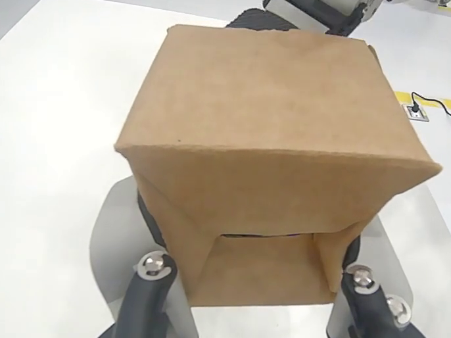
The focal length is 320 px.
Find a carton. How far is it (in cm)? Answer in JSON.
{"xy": [265, 139], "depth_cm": 7.4}
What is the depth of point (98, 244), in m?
0.10
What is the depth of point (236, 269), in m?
0.13
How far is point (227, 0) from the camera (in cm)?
210.3
